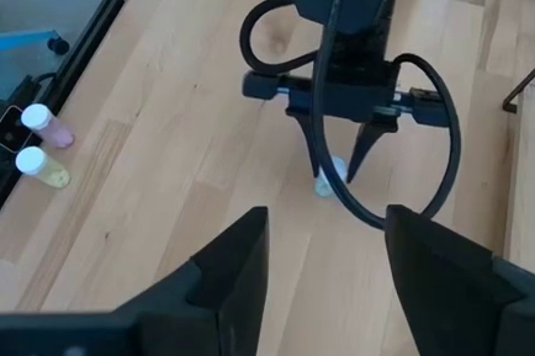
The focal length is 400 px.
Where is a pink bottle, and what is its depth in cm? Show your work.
Location: (40, 120)
Edges: (26, 109), (71, 143)
Size in pixels = √((71 - 26)² + (143 - 109)²) = 56 px
Real size ≈ 6.2 cm
Depth = focal length × real size / size in pixels = 400 × 6.2 / 56 = 44.3 cm
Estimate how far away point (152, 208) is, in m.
0.431
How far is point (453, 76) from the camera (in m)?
0.497
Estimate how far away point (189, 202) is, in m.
0.433
